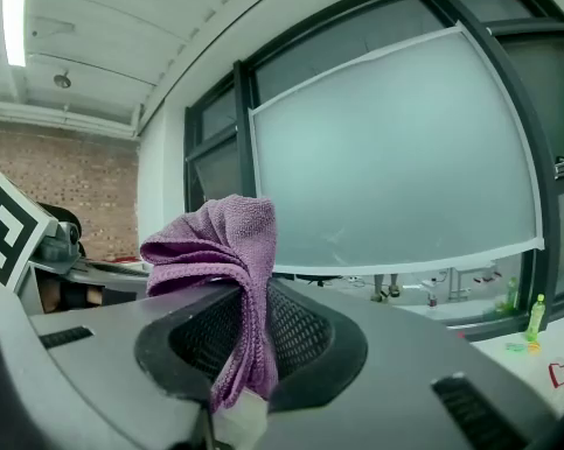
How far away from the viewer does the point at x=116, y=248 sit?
approximately 1.82 metres

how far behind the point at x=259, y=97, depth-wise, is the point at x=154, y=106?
approximately 0.30 metres

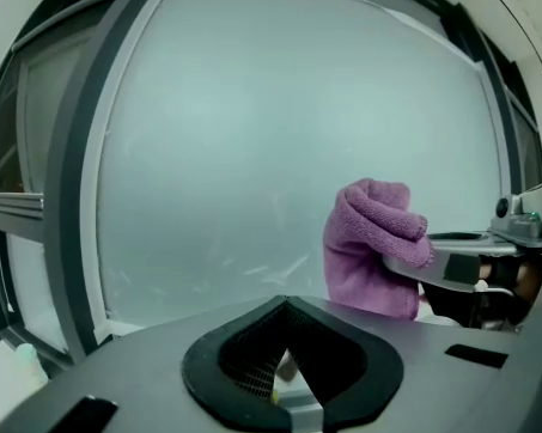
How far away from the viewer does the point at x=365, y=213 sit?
approximately 0.11 metres

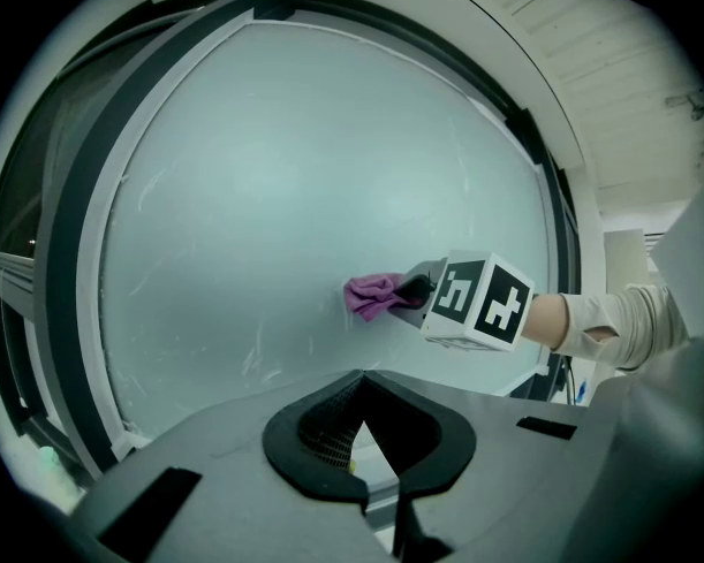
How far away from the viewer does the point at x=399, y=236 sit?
approximately 0.32 metres

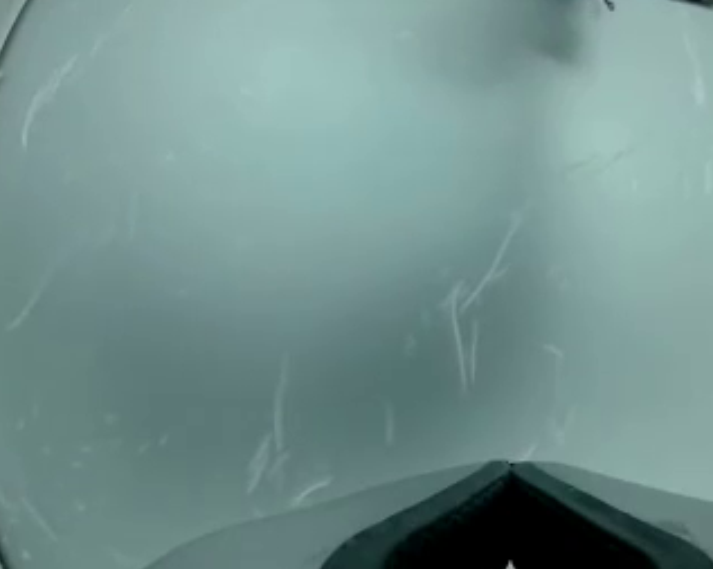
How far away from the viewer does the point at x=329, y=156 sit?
approximately 0.25 metres

